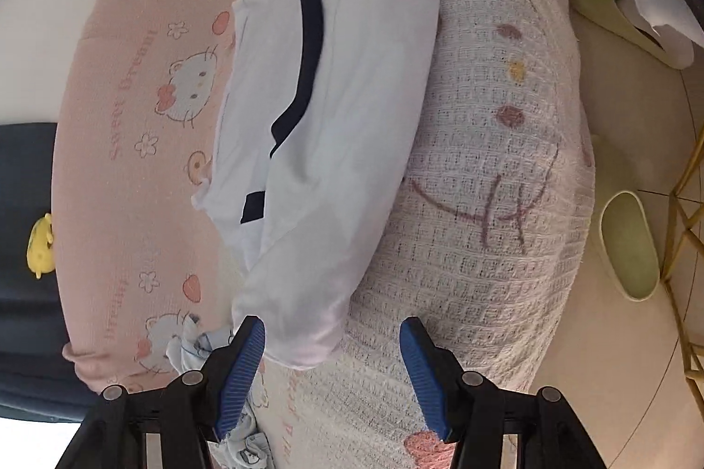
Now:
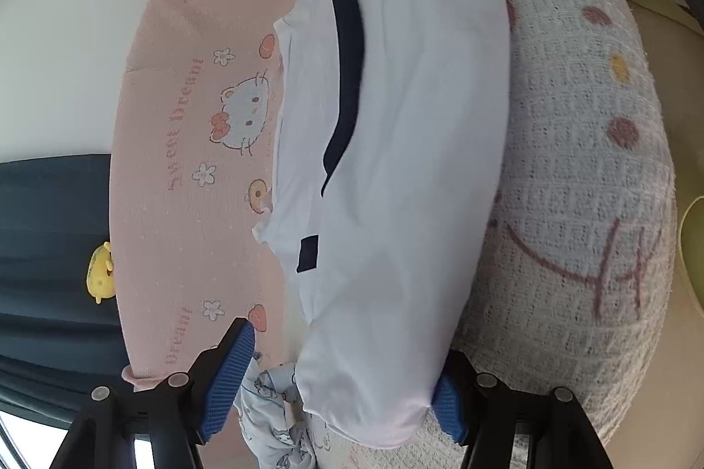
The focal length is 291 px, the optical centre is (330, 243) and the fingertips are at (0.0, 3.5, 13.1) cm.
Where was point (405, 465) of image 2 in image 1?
[340, 399]
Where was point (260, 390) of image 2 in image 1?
[199, 351]
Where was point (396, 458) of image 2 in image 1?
[330, 393]
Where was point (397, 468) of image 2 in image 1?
[332, 404]
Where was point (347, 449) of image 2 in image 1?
[285, 401]
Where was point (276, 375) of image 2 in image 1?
[214, 336]
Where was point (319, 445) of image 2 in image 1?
[258, 404]
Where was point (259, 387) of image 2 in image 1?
[198, 349]
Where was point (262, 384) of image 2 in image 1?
[200, 346]
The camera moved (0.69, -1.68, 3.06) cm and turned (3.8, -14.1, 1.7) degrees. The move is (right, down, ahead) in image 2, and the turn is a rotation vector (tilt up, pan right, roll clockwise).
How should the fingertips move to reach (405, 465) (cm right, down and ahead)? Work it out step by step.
In image 1: (340, 399)
Lens distortion: too large to triangulate
Estimated depth ≈ 13.8 cm
Right of the camera ≈ 4.8 cm
Down from the camera ≈ 13.9 cm
Offset = (right, down, depth) - fingertips = (4.8, 13.9, 13.8) - (0.0, 3.5, 13.1) = (4.8, 10.4, 0.7) cm
Is that point where the fingertips would close? no
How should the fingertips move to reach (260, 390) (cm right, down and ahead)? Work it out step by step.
In image 1: (199, 351)
Lens distortion: too large to triangulate
Estimated depth ≈ 32.1 cm
Right of the camera ≈ -8.7 cm
Down from the camera ≈ 18.2 cm
Offset = (right, down, depth) - fingertips = (-8.7, 18.2, 32.1) - (0.0, 3.5, 13.1) = (-8.7, 14.7, 19.0) cm
Is that point where the fingertips would close? no
